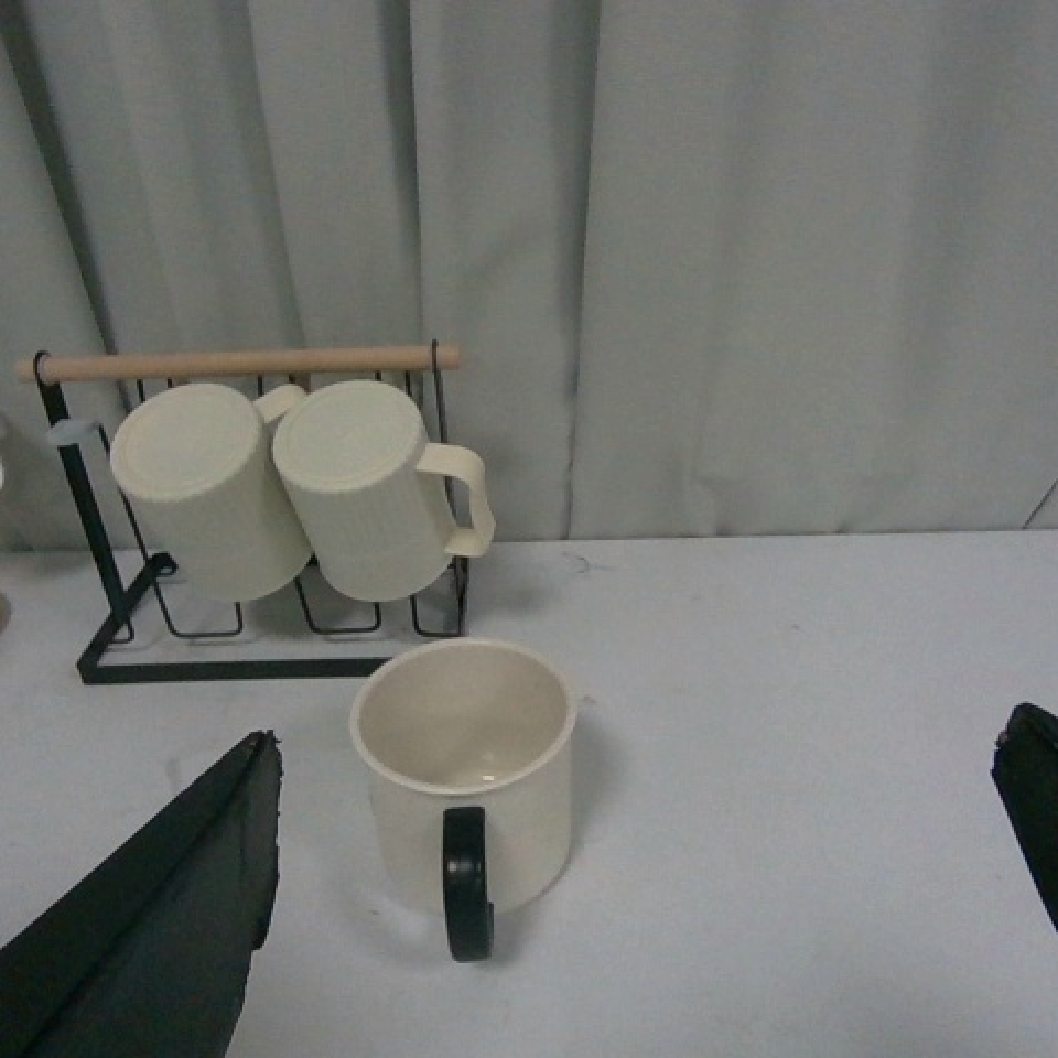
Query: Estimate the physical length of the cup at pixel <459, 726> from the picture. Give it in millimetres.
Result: Approx. 118 mm.
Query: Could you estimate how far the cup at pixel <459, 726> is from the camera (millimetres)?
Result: Approx. 426 mm.
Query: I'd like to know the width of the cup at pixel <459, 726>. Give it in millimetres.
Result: Approx. 79 mm.
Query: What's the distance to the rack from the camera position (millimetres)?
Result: Approx. 479 mm.
